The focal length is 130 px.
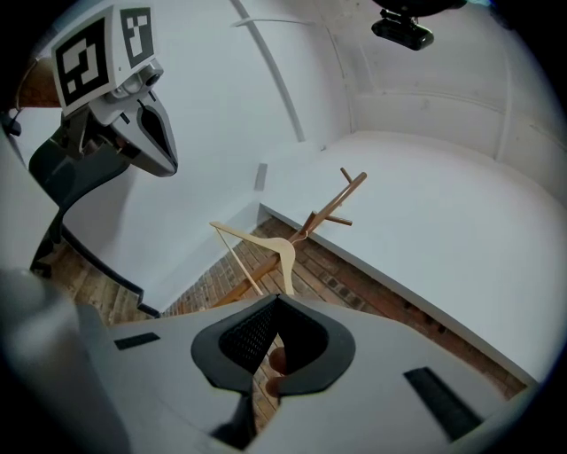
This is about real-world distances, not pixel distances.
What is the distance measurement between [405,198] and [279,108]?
112.4 centimetres

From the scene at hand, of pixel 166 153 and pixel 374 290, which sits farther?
pixel 374 290

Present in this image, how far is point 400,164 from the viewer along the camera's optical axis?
2.230 feet

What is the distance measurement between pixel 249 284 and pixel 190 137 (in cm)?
97.9

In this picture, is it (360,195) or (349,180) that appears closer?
(349,180)

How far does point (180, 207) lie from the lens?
2.560ft

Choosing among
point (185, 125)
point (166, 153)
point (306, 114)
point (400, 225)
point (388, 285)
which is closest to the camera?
point (166, 153)

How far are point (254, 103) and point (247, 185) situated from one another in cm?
66.1

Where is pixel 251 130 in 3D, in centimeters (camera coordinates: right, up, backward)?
(-24.7, 72.9, -87.8)

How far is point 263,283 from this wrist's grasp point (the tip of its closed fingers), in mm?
654

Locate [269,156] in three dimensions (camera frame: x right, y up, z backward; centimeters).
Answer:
(-11.4, 57.3, -101.8)

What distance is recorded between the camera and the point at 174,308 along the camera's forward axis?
2.601 ft

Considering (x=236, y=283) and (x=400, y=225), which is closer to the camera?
(x=400, y=225)

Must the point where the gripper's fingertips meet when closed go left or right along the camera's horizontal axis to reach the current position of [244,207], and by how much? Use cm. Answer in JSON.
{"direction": "left", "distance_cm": 29.2}

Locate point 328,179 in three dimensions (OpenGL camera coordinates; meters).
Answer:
(0.307, 0.323, -0.867)

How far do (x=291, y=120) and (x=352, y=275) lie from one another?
49.56 inches

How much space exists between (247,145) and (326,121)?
2.856 feet

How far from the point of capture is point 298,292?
595 mm

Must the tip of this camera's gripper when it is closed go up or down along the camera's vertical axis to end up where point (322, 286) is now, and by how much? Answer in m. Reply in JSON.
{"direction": "down", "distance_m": 0.224}

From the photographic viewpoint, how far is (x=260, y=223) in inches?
42.90

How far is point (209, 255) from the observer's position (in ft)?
3.090

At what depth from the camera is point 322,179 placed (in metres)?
0.892

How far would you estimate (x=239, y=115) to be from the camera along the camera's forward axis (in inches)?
31.23

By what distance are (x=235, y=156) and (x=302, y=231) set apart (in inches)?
32.93

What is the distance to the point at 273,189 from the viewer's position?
1077 millimetres

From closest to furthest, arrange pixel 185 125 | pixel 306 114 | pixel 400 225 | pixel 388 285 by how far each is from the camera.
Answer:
1. pixel 388 285
2. pixel 400 225
3. pixel 185 125
4. pixel 306 114

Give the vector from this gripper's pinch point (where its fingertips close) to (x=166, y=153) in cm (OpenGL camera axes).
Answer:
(-14.5, 14.8, -2.2)
